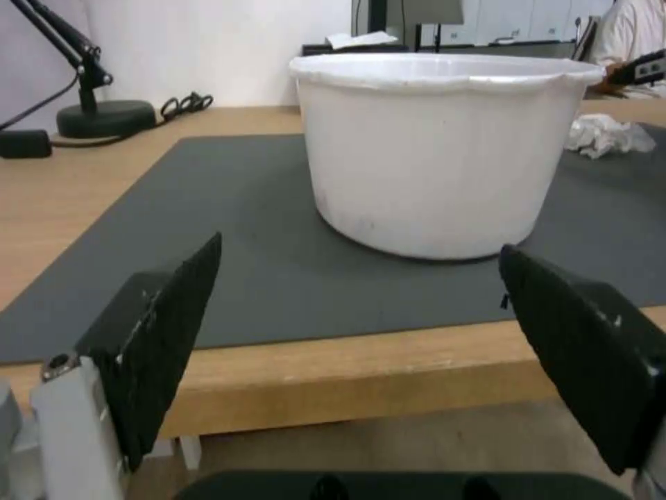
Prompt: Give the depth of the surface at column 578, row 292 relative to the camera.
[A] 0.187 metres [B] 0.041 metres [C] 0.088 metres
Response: C

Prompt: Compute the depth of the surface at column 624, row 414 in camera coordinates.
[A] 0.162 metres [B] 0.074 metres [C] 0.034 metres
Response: B

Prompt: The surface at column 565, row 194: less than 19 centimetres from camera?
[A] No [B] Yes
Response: A

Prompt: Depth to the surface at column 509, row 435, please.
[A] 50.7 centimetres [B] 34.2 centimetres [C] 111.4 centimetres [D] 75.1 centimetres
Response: C

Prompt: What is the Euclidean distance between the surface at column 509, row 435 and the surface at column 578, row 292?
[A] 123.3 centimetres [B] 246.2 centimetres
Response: A

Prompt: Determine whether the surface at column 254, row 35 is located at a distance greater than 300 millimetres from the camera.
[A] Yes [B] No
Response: A

